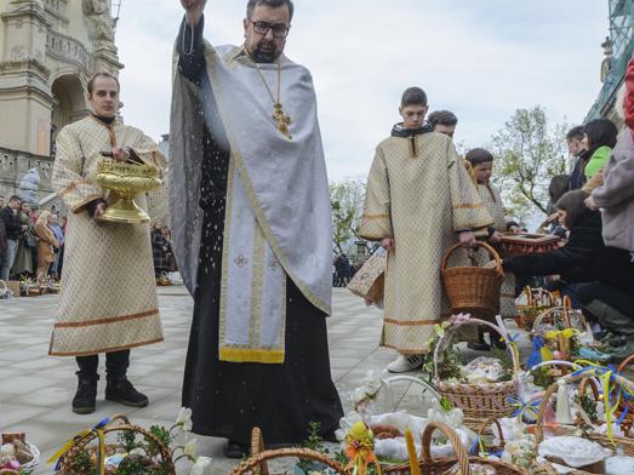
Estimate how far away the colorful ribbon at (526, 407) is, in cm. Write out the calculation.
Opposite edges: (508, 406), (541, 405)
Real size ≈ 14.9 cm
Size in pixels = √((541 − 508)² + (406 − 405)²) = 33 px
Focal length ≈ 650 px
Depth = focal length × real size / size in pixels = 650 × 14.9 / 33 = 293.5 cm
